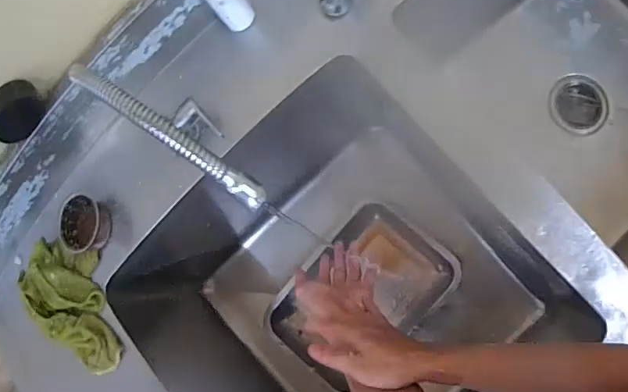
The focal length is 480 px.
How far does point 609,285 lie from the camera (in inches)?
17.54

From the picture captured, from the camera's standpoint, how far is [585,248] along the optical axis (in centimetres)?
45.9

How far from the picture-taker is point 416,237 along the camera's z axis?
79.5cm

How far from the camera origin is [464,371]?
40.5 centimetres

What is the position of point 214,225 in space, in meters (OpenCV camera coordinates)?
(-0.172, 0.050, 0.811)

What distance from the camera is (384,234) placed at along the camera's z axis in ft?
2.680

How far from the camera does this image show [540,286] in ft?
2.313

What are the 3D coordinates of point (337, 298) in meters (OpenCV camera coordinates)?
(0.024, 0.117, 0.550)

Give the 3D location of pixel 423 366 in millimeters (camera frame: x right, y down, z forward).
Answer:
(96, 163, 431)

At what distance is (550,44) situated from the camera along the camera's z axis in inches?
30.38

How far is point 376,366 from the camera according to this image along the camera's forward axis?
44.4 cm

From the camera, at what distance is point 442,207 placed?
2.600ft
